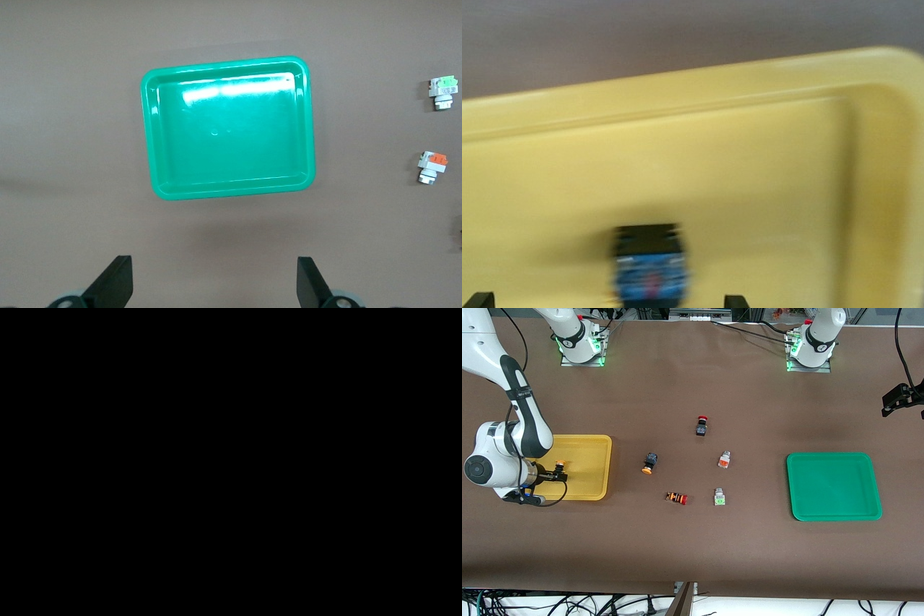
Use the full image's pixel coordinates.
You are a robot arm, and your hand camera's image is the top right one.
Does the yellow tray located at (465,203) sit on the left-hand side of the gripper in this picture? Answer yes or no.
yes
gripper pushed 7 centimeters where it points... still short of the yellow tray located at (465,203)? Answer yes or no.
no
